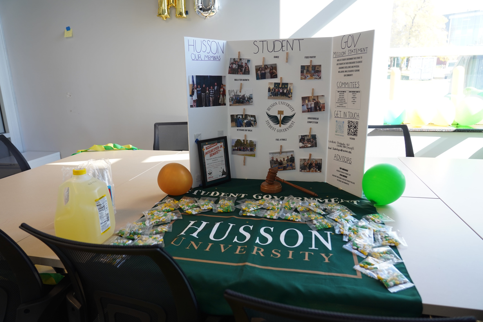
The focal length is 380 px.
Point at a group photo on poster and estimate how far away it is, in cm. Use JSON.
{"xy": [206, 91], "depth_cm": 192.8}
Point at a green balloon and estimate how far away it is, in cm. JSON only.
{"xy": [383, 184], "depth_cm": 164.6}
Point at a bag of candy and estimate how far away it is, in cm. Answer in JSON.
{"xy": [391, 277], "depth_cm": 119.2}
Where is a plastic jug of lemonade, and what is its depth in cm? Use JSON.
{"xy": [84, 209], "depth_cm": 136.4}
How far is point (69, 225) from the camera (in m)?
1.358
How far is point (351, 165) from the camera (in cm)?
184.7
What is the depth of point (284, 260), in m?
1.305
